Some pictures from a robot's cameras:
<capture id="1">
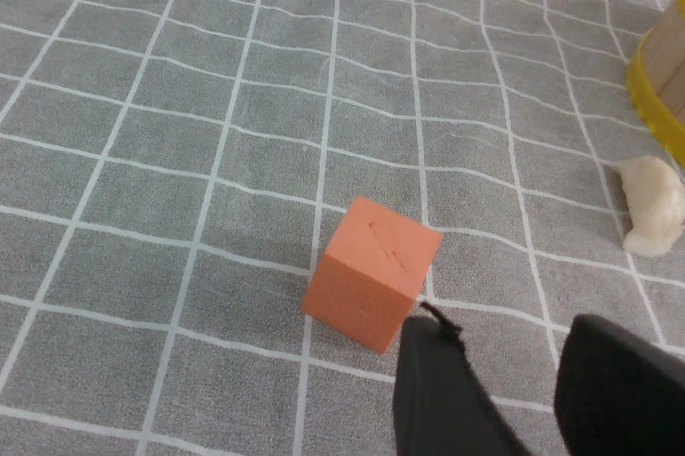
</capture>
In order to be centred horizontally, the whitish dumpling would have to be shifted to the left.
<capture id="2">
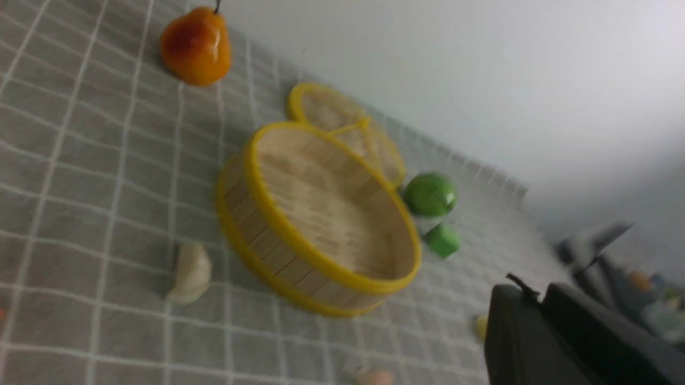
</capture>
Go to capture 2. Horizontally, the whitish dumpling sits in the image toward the left.
